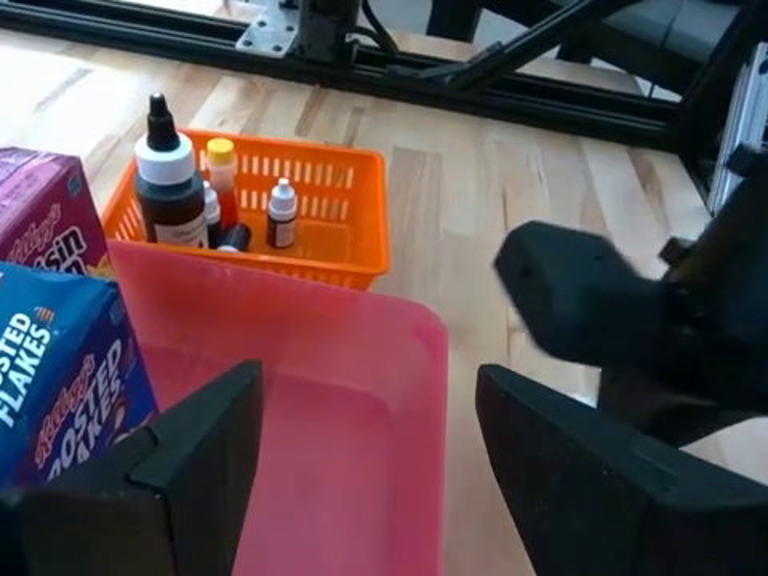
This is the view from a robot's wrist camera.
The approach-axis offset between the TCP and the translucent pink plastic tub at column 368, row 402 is 14 cm.
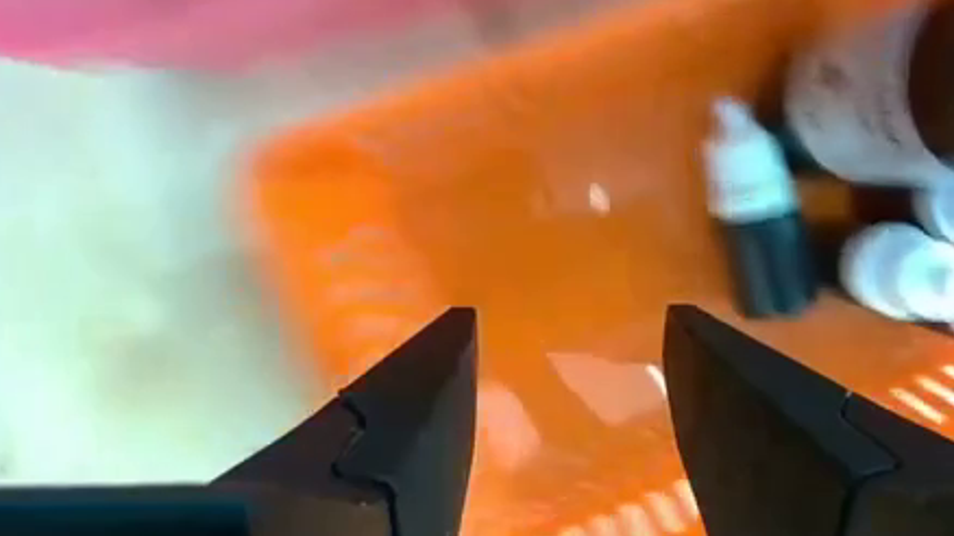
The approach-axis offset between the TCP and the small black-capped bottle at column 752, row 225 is 5 cm.
